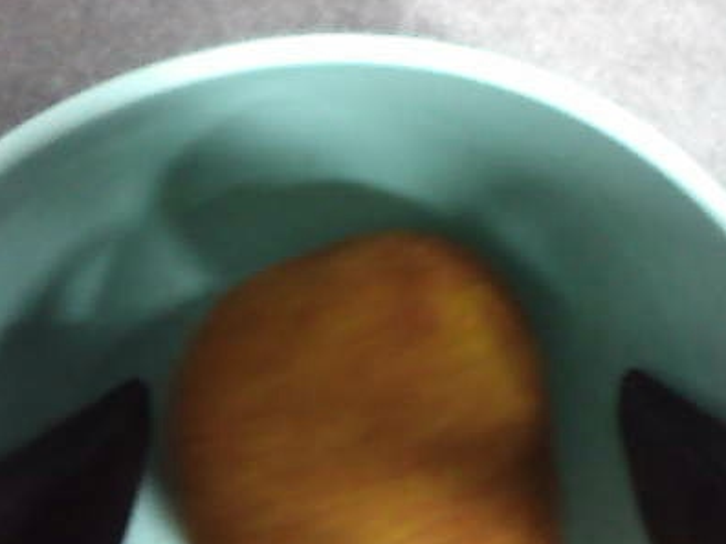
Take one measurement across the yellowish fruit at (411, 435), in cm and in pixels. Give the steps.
Physical span ≈ 5.2 cm
Edge pixels: (165, 435), (549, 435)
Span in the image = 549 − 165 = 384 px
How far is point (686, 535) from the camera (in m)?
0.100
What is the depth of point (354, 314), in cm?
10.7
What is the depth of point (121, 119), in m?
0.088
